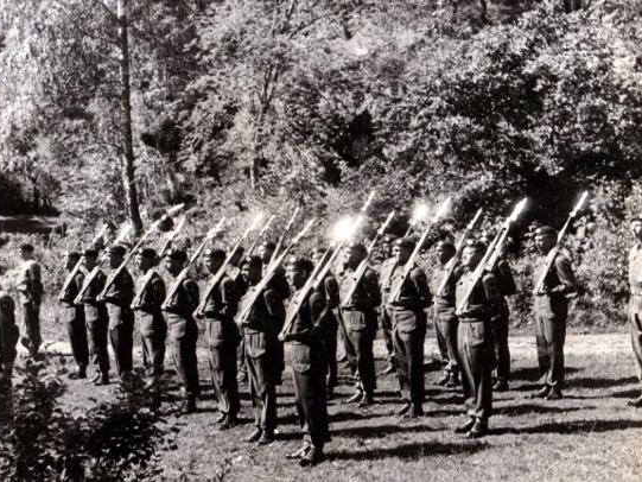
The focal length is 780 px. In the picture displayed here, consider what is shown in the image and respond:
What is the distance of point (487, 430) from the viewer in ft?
28.3

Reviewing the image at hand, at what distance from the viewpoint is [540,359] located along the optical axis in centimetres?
1074

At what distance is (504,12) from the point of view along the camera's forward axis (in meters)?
26.9

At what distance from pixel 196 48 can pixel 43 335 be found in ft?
36.9

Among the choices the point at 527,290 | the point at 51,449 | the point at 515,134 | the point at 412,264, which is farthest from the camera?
the point at 515,134

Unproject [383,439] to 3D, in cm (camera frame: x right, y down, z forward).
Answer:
(70, 222, 870)

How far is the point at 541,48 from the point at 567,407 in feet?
42.9

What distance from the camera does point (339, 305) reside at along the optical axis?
1137 cm

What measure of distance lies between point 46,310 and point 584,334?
12.9 m

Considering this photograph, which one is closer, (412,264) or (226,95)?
(412,264)

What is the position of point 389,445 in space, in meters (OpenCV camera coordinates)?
(0.75, 2.23, 8.46)

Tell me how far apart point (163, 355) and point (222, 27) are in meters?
13.4

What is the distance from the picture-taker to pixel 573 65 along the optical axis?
1952 cm

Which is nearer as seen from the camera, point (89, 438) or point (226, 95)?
point (89, 438)

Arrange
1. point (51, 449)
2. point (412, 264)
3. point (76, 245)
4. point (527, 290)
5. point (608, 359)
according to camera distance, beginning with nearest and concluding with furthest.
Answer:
1. point (51, 449)
2. point (412, 264)
3. point (608, 359)
4. point (527, 290)
5. point (76, 245)

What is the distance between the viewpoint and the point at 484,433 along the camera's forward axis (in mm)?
8587

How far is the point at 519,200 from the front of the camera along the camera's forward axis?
19816 mm

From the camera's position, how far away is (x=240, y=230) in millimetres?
19827

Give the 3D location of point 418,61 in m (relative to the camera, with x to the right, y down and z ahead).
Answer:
(2.66, -4.91, 21.25)

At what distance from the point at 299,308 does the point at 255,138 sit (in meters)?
14.8

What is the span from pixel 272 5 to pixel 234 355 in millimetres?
15543

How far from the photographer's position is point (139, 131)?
2548 centimetres

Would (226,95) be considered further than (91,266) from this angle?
Yes
